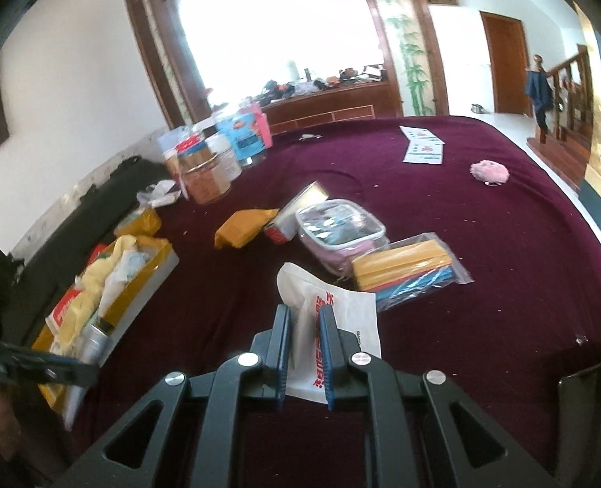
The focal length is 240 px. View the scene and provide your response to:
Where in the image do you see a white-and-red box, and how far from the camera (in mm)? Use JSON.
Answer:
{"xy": [289, 217], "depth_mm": 268}

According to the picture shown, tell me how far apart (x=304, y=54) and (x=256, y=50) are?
330 mm

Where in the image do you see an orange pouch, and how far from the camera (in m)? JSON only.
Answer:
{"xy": [246, 231], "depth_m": 0.272}

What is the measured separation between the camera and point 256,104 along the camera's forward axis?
553mm

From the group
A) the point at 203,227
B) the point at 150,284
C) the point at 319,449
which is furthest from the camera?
the point at 203,227

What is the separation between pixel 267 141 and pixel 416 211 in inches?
18.90

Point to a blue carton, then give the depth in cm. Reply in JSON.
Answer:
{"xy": [241, 135], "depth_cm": 51.3}

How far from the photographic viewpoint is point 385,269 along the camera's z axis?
174 mm

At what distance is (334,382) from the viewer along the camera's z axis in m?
0.069

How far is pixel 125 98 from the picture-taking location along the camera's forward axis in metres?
1.127

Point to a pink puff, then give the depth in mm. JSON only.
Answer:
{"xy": [490, 172], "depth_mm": 240}

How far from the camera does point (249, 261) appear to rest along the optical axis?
270 mm

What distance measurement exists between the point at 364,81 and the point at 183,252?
3.713 feet

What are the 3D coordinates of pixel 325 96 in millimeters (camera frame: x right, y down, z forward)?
(119, -722, 1028)

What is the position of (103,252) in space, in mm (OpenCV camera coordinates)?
(-357, 13, 334)

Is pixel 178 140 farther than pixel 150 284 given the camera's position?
Yes

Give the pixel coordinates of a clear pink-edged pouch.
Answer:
(337,227)

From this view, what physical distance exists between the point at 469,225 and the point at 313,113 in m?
1.103

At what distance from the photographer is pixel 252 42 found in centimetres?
110.8

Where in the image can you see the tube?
(93, 344)

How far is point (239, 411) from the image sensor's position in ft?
0.170

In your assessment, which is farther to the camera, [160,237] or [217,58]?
[217,58]

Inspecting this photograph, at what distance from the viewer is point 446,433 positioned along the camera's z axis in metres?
0.039
